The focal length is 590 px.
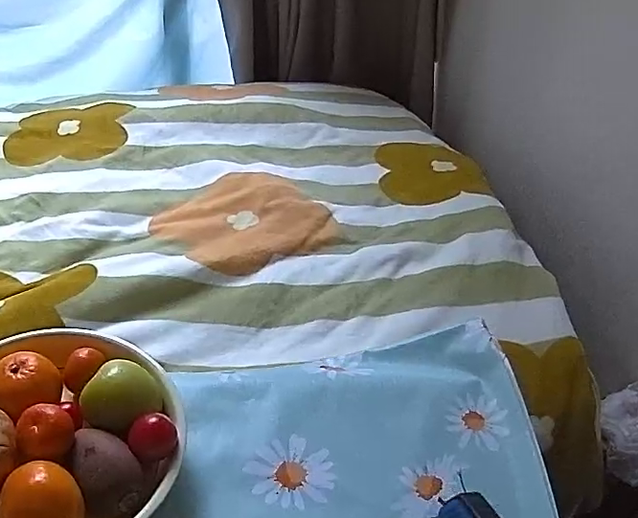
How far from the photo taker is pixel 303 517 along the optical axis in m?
0.361

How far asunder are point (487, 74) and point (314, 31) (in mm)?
463

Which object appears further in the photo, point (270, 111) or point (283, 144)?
point (270, 111)

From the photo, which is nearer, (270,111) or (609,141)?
(609,141)

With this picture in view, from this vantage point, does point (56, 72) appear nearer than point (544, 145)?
No

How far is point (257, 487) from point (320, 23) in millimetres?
1323

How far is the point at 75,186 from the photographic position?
3.195 feet

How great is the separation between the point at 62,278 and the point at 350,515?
0.566m

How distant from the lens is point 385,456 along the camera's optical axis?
40.7cm

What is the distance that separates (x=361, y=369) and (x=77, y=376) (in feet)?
0.758

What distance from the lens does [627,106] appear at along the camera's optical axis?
84.8 cm

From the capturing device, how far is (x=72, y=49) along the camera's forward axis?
144.6 cm

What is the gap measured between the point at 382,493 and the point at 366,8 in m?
1.332

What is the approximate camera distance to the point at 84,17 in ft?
4.629

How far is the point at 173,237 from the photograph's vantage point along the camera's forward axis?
34.60 inches

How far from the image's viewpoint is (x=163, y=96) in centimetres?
126.4

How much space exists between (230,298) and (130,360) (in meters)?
0.402

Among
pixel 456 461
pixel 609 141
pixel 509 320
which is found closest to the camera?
pixel 456 461

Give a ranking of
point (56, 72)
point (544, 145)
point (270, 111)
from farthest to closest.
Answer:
point (56, 72), point (270, 111), point (544, 145)

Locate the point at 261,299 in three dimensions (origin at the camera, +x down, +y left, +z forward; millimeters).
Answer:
(55, 78, 795)

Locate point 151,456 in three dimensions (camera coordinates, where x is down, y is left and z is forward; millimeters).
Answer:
(123, 102, 341)

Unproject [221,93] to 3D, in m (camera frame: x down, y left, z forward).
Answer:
(-0.381, 0.208, 1.299)

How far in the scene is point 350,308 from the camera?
790 mm
